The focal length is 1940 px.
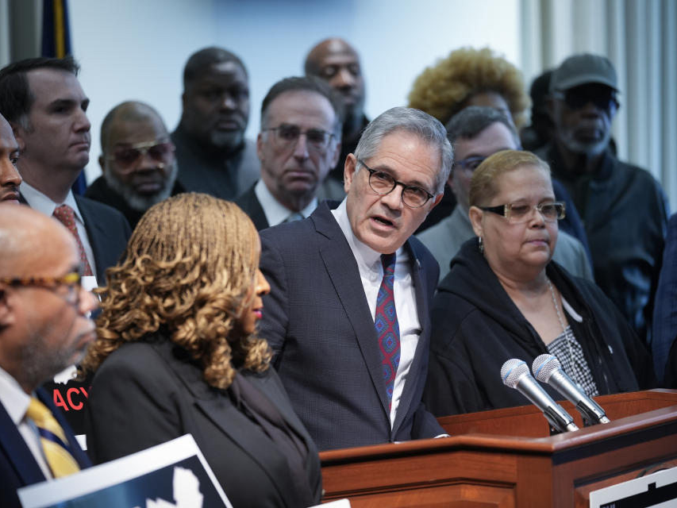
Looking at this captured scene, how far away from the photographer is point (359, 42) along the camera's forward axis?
1350cm

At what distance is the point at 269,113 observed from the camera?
7.67m

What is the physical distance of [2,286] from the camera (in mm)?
3142

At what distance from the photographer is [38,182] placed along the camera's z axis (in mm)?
6370

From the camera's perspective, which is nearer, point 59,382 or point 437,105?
point 59,382

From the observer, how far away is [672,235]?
24.8 ft

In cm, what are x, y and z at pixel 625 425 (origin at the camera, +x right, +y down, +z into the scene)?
(68, 41, 459)

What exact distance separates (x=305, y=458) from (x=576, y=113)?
541cm

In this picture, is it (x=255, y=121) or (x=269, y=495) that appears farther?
(x=255, y=121)

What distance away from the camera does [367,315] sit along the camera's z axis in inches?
207

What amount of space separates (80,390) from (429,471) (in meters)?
1.13

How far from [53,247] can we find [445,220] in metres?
4.53

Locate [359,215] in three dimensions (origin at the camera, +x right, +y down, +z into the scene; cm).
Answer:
(6, -11, 545)

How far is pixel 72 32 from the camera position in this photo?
1145cm

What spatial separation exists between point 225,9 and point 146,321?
911 centimetres

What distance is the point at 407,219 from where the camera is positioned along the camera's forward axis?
5.42 meters

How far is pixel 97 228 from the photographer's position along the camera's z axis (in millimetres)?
6551

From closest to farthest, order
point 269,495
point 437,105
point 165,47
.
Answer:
point 269,495 → point 437,105 → point 165,47

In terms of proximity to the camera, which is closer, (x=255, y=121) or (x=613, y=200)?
(x=613, y=200)

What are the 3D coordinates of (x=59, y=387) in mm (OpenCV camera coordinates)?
(-734, 351, 5086)

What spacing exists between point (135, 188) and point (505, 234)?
72.1 inches

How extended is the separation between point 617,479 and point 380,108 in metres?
9.04

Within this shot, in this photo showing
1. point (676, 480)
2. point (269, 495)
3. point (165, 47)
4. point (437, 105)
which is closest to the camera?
point (269, 495)
